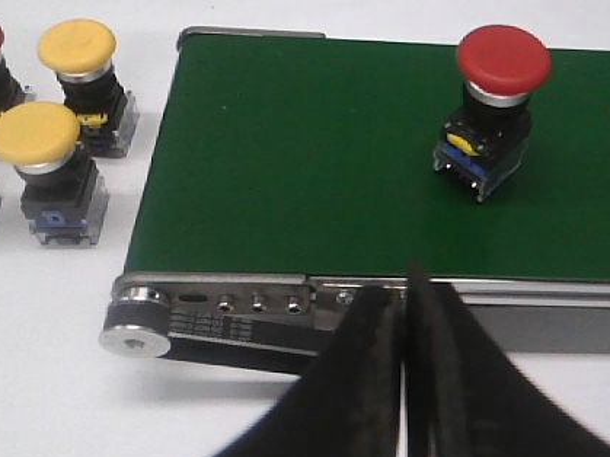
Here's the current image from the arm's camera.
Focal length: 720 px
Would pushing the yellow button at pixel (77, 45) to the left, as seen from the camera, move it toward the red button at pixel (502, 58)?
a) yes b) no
b)
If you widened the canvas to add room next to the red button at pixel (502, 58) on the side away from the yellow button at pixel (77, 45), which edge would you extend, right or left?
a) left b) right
b)
